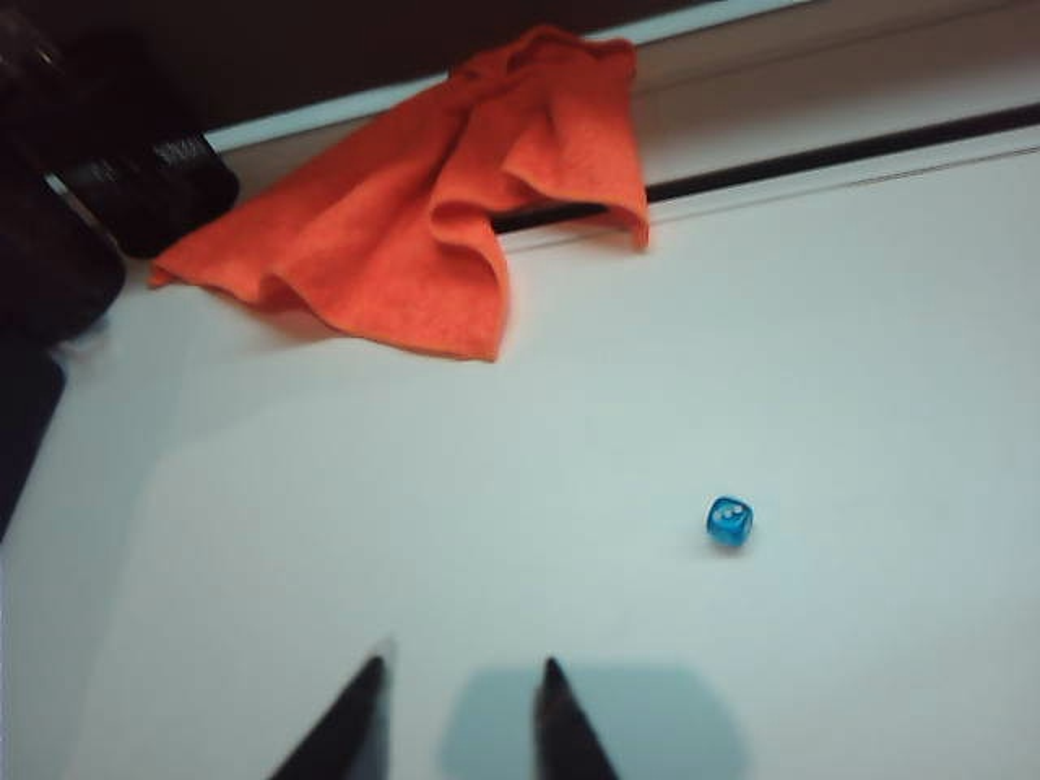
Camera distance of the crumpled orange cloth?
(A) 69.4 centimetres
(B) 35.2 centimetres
(B) 35.2 centimetres

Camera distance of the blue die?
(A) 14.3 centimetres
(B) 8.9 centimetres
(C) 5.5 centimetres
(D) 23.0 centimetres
(D) 23.0 centimetres

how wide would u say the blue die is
1.4 centimetres

